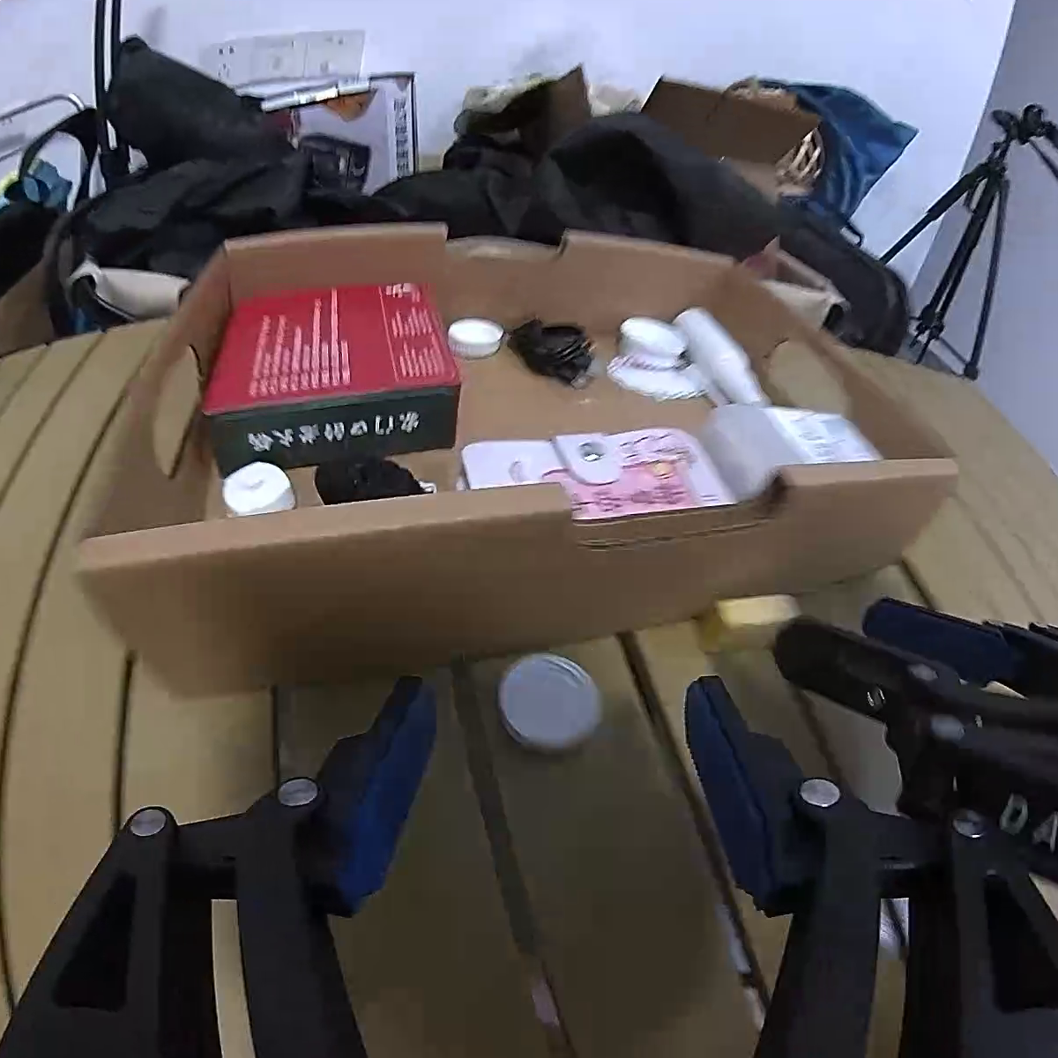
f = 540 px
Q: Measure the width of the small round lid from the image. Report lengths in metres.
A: Around 0.032 m.
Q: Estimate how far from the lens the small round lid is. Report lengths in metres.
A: Around 0.159 m.
